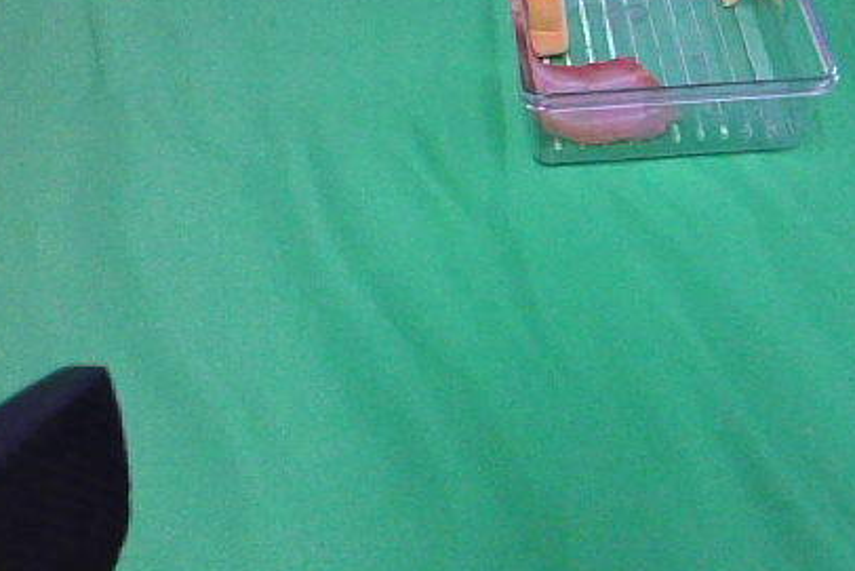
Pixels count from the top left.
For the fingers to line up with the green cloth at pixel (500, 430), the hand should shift 1.2 cm left.
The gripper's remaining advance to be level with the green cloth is 21.9 cm.
